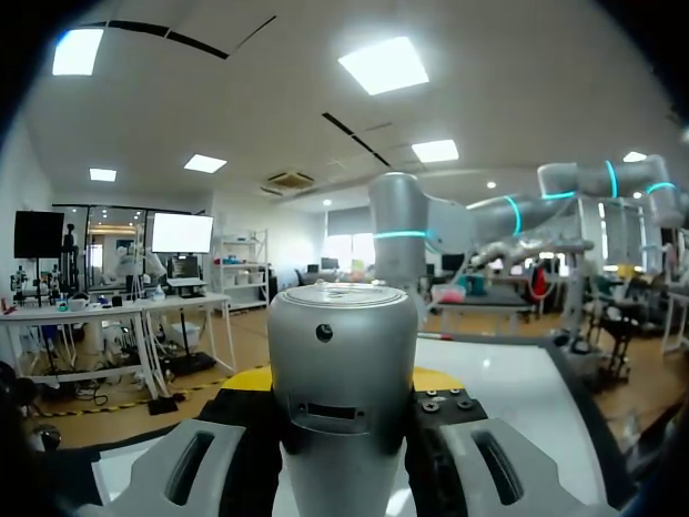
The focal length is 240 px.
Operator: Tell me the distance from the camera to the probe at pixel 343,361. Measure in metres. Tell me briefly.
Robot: Estimated at 0.07 m.
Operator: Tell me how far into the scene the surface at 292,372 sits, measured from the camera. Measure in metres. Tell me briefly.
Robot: Looks like 0.07 m.
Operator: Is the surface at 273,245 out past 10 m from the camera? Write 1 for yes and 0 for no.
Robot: 0
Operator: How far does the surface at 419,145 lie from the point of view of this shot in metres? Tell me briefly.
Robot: Around 2.87 m.
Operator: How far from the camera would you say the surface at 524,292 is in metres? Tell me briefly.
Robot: The camera is 3.29 m from the surface at 524,292.
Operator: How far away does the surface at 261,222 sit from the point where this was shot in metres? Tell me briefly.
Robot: Roughly 5.17 m from the viewpoint.
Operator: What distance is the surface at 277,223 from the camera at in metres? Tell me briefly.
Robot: Roughly 5.51 m from the viewpoint.
